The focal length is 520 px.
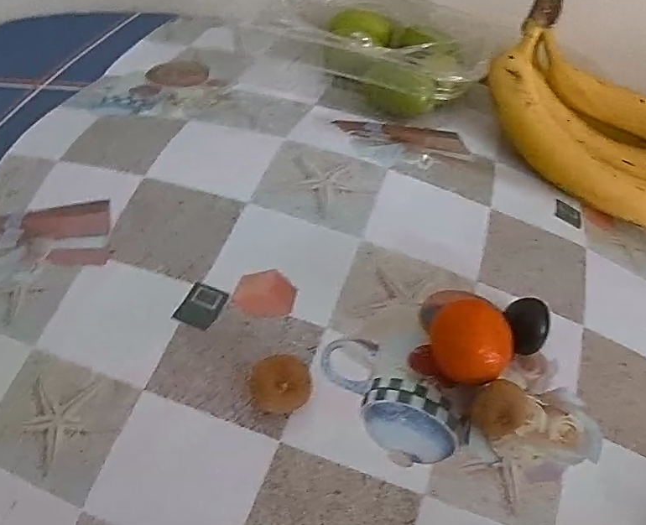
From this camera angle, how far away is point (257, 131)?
33.9 cm

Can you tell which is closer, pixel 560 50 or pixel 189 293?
pixel 189 293

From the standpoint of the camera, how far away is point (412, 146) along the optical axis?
1.142 ft

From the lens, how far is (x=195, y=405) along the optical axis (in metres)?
0.216

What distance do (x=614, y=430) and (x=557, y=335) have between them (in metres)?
0.060

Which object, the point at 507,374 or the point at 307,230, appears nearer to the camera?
the point at 507,374

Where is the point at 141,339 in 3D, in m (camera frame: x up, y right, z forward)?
(-0.035, -0.087, 0.235)

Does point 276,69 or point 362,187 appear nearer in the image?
point 362,187

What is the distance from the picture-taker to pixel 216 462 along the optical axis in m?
0.201

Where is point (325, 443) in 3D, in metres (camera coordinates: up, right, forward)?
(-0.077, 0.002, 0.212)

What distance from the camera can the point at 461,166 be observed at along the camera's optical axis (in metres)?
0.340

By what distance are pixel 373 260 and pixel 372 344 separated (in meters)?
0.052

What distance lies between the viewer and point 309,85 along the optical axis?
393mm

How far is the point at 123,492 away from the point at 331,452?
9.1 centimetres

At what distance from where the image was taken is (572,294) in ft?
0.921

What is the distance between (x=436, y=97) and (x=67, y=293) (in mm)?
269

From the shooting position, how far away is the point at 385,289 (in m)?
0.267

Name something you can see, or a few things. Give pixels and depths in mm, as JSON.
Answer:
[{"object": "table", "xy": [168, 468], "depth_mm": 196}]
